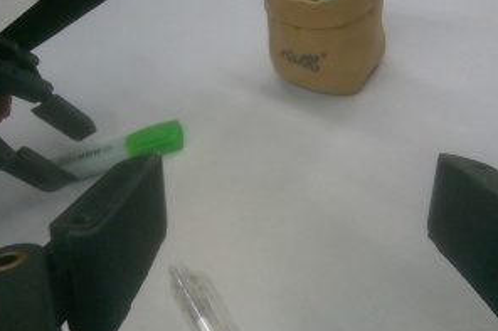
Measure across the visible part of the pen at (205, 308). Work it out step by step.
Physical size ≈ 2.1 cm
Endpoints: (186, 319), (222, 300)
Apparent size = √((222 − 186)² + (319 − 300)²) = 41 px
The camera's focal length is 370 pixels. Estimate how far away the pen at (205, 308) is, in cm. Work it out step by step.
Depth = focal length × physical size / apparent size = 370 × 2.1 / 41 = 19.0 cm
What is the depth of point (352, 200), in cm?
21.0
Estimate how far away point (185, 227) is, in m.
0.23
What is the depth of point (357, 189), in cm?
21.4
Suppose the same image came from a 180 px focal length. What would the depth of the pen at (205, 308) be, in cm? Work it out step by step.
Depth = focal length × physical size / apparent size = 180 × 2.1 / 41 = 9.2 cm
